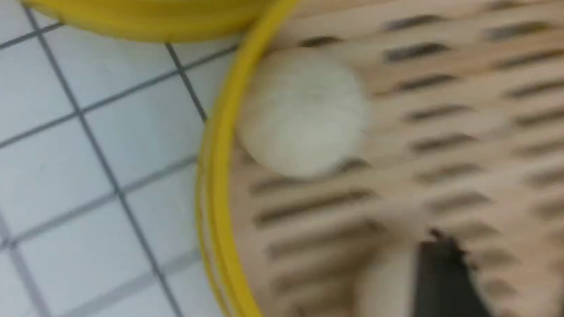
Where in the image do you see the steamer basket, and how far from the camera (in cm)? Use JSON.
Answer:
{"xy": [218, 152], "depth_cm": 22.5}

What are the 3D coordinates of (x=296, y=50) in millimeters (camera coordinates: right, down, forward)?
(6, -43, 250)

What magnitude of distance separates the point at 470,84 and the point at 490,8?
1.55 inches

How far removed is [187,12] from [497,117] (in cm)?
15.2

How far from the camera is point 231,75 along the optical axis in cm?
22.9

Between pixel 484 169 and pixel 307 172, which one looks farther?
pixel 484 169

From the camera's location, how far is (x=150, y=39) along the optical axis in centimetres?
28.8

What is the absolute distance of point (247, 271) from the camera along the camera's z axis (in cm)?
25.1

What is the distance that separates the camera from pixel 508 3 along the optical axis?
296 mm

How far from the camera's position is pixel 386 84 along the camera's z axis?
282 millimetres

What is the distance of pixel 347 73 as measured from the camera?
25.3 cm

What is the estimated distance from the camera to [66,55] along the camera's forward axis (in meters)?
0.284

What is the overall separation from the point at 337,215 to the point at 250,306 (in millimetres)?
59

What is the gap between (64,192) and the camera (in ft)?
0.916

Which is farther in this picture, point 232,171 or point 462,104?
point 462,104

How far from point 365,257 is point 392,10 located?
11.2cm

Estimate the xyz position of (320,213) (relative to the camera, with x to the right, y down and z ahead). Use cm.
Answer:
(1.6, 2.3, 26.3)
